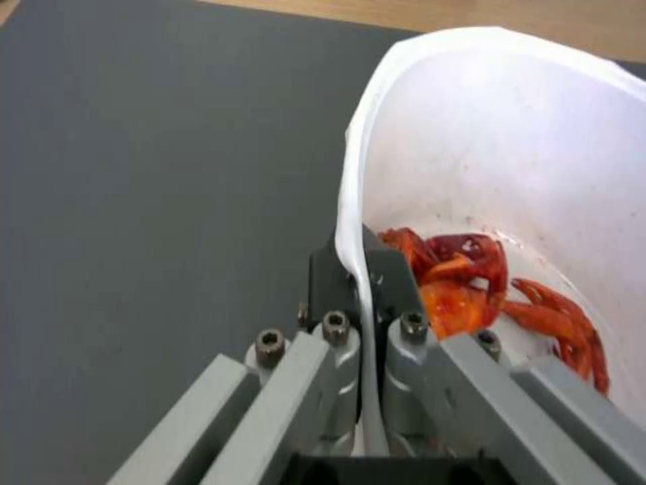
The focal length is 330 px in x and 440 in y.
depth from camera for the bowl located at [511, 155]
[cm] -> 20.3
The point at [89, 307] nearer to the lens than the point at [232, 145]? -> yes
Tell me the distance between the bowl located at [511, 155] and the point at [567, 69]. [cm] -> 4.3
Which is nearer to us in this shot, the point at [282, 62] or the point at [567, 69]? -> point at [567, 69]
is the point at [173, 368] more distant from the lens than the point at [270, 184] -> no
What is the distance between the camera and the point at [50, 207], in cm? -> 19.5
